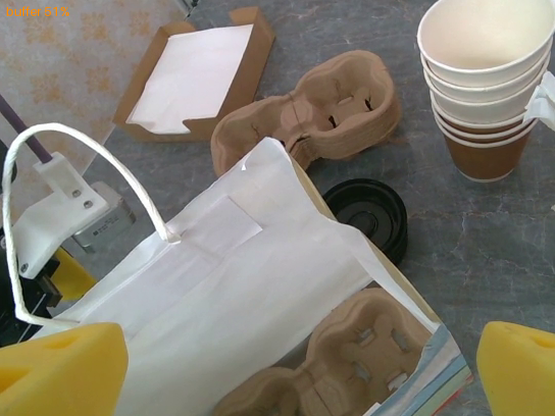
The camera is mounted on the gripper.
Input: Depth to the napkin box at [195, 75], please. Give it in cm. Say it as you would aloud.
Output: Sixty-two centimetres
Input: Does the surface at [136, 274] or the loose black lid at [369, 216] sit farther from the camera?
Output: The loose black lid at [369, 216]
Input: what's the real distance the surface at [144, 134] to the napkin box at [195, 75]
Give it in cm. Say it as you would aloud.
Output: Twelve centimetres
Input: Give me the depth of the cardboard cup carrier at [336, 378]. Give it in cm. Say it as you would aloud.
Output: Thirty-four centimetres
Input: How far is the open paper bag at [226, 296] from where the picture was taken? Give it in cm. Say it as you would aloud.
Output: Twenty-six centimetres
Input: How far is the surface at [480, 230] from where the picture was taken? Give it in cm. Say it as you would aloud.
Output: Thirty-eight centimetres
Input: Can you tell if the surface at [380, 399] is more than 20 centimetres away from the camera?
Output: Yes
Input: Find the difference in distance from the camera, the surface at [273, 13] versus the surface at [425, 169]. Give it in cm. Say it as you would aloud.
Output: Twenty-four centimetres
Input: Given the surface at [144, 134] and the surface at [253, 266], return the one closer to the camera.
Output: The surface at [253, 266]
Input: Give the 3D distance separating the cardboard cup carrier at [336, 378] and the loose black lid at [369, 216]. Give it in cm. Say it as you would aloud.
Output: Fifteen centimetres
